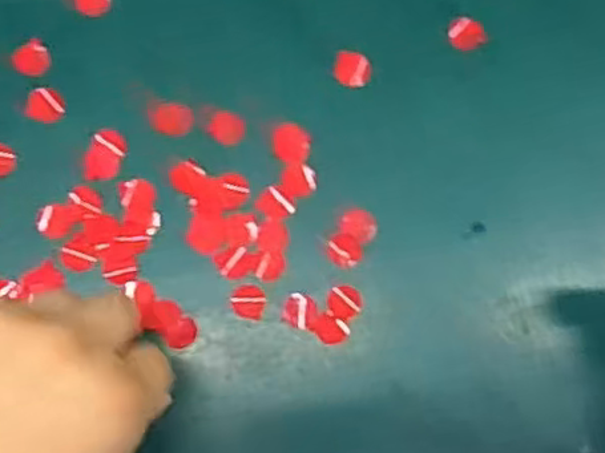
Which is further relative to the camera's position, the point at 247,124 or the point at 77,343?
the point at 247,124

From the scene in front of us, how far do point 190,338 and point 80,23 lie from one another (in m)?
0.16

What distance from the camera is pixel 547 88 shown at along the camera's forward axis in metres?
0.43

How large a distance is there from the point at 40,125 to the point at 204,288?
112mm

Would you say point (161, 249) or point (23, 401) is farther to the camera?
point (161, 249)

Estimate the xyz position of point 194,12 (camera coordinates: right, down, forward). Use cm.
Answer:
(-5.3, -10.5, 42.1)

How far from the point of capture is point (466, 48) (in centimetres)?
42.2

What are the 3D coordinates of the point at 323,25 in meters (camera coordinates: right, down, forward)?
(0.010, -0.098, 0.422)

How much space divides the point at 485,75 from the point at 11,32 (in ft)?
0.76

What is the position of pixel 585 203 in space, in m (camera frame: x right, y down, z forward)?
(0.135, -0.011, 0.417)

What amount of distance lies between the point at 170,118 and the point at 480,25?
158mm

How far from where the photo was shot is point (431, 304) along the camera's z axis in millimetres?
401

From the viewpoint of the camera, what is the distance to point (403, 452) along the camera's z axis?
39.2 cm

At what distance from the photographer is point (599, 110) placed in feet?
1.41

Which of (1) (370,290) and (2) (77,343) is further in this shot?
(1) (370,290)

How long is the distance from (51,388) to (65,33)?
0.687ft

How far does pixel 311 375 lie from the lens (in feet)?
1.29

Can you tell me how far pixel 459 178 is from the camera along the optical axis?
1.349 feet

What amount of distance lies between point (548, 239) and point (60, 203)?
9.08 inches

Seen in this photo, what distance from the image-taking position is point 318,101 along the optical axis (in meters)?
0.41

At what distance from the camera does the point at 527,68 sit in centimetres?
42.6
